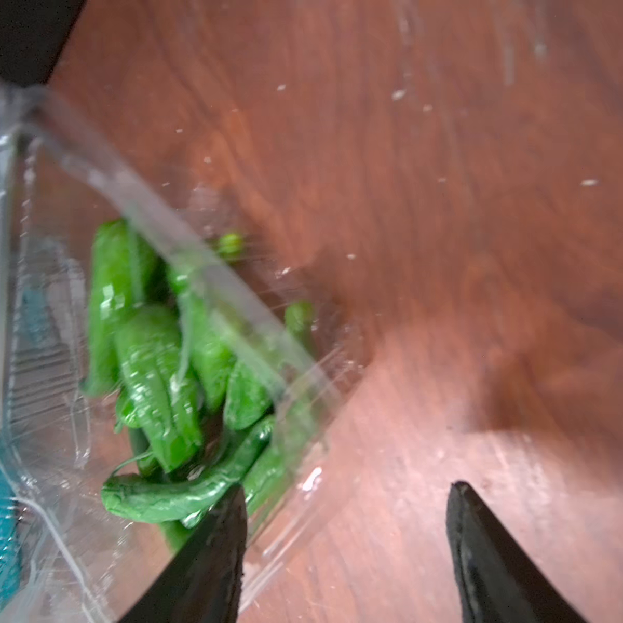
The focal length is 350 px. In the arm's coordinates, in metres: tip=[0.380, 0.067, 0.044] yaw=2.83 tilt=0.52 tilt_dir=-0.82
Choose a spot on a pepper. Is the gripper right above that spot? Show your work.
Pepper: pixel (124, 258)
Where the gripper would land: (401, 445)
Gap right in the image ~ -0.101 m
Gap up in the image ~ 0.059 m
Image right, in the arm's axes = (cos(yaw), sin(yaw)) = (cos(2.83), sin(2.83)) = (-0.952, 0.307)
Image up, in the arm's axes = (-sin(yaw), cos(yaw)) = (-0.307, -0.952)
Move = gap right * image right + gap up * image up = -0.101 * (-0.952, 0.307) + 0.059 * (-0.307, -0.952) = (0.078, -0.087) m
Goal = tip + move = (0.380, 0.067) + (0.078, -0.087) = (0.458, -0.020) m
Length of the move = sqrt(0.078**2 + (-0.087)**2) = 0.117 m
Lined up (within 0.02 m)? 0.117 >= 0.02, so no
